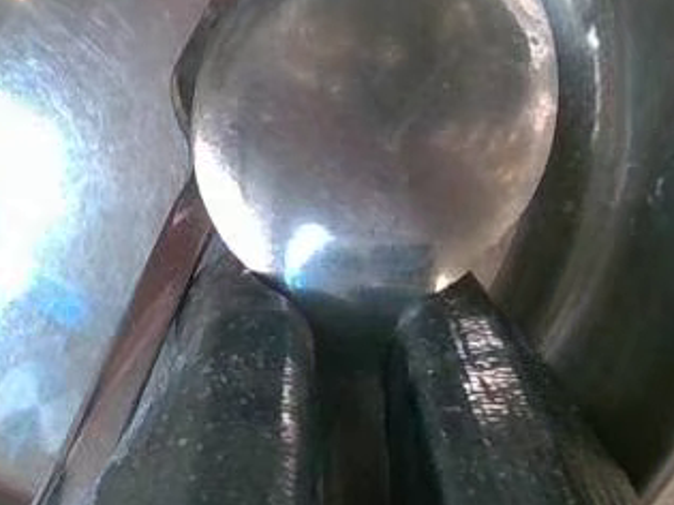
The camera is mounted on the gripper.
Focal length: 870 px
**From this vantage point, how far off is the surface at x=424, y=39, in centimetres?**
8.0

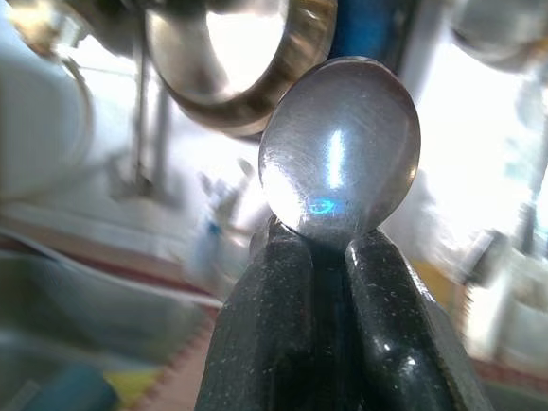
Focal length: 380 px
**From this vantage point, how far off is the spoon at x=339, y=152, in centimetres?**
8.3

